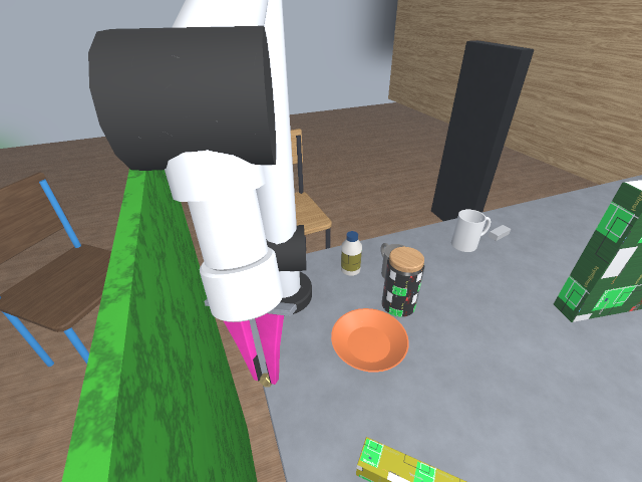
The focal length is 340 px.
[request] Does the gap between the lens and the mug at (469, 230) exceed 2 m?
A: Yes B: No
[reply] B
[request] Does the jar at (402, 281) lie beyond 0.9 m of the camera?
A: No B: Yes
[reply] A
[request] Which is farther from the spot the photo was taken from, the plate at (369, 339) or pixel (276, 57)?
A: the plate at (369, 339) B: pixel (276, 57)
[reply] A
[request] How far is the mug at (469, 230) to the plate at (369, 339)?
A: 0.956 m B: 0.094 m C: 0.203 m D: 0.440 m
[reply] D
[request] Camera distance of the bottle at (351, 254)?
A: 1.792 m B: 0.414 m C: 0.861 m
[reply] C
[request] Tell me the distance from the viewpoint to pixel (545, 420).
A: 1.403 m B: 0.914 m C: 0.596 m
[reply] C
